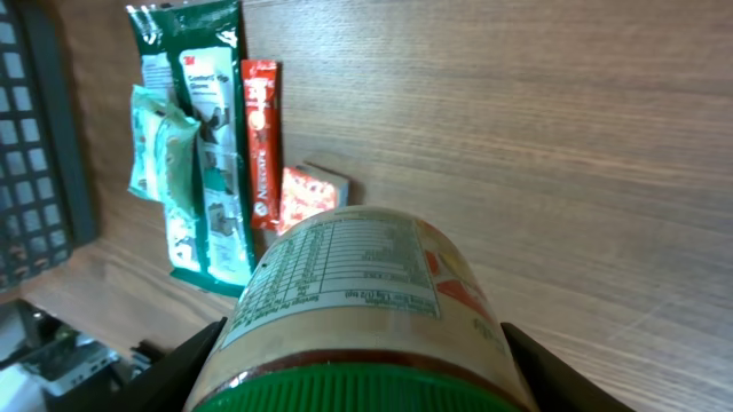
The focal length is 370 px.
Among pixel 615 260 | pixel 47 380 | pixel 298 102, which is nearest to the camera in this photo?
pixel 615 260

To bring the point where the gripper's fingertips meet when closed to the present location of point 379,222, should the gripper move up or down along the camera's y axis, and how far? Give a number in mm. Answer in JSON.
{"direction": "up", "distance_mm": 30}

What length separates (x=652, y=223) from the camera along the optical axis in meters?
0.224

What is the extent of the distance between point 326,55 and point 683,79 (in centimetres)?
22.8

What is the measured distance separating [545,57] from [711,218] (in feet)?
0.434

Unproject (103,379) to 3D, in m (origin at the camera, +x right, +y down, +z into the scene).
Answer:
(-1.636, 1.099, 2.320)

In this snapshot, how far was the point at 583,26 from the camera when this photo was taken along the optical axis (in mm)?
213

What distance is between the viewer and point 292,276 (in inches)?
3.15

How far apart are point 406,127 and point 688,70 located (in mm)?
165

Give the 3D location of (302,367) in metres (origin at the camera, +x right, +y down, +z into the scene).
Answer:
(-0.009, 0.025, 0.058)

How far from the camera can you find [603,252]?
241mm

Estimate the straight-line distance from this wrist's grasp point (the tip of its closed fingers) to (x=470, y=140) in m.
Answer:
0.199

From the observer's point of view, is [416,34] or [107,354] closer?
[416,34]

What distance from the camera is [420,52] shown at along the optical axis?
25.9cm

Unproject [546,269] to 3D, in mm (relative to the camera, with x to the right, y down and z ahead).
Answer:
(130, 45, 261)

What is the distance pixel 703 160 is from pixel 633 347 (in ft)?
0.423

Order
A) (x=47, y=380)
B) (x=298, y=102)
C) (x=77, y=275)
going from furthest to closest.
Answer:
(x=47, y=380), (x=77, y=275), (x=298, y=102)

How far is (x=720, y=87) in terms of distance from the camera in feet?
0.637

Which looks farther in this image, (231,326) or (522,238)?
(522,238)

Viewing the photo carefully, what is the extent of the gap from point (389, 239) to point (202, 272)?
39.4 centimetres

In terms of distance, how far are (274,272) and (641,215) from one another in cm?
23.7

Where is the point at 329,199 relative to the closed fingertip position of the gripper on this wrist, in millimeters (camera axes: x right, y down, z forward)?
(-27, -39, 204)

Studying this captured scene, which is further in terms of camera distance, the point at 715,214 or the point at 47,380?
the point at 47,380

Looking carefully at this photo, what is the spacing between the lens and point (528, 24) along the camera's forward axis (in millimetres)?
225

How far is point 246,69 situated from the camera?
32.0 centimetres

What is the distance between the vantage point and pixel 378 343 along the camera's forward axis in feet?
0.198

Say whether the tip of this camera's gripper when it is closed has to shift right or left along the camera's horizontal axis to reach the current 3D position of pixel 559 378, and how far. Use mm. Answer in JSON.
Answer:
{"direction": "right", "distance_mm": 35}
